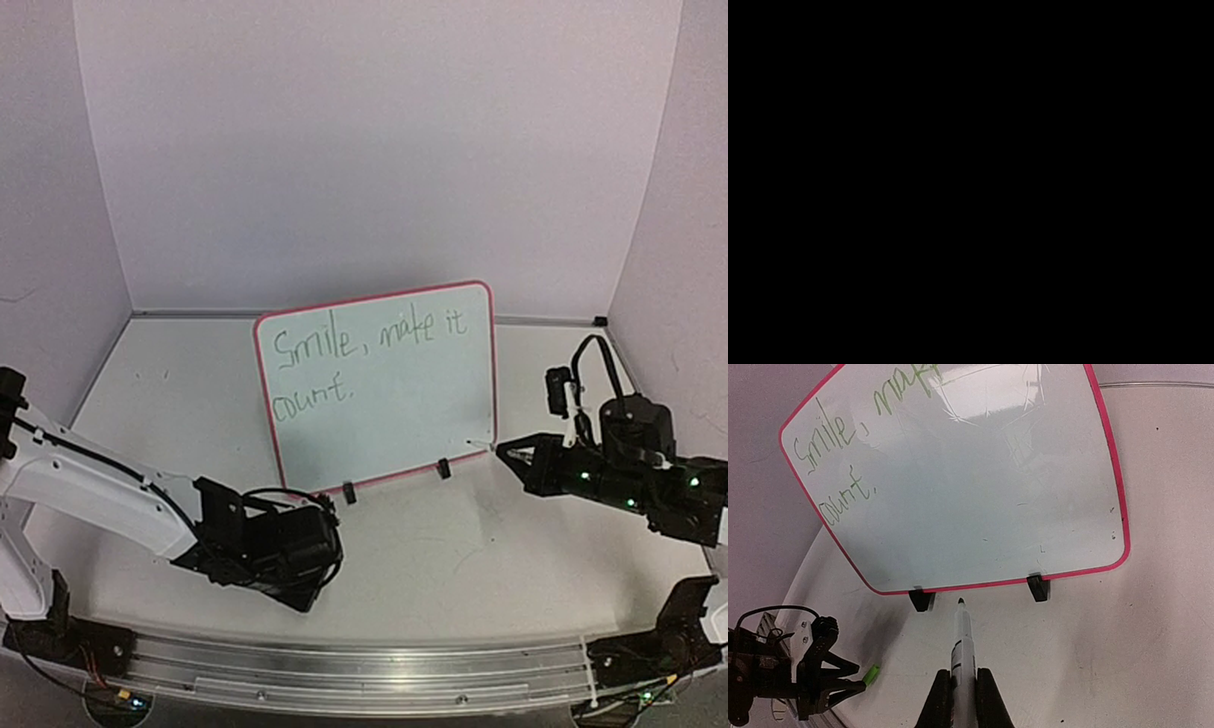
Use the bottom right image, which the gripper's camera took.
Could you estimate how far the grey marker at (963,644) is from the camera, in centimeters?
Approx. 10.8 cm

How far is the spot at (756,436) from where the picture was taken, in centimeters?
Approx. 52.2 cm

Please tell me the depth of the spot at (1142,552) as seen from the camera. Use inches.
Approx. 9.4 in

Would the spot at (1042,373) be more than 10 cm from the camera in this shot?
Yes

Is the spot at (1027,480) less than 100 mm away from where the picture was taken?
No

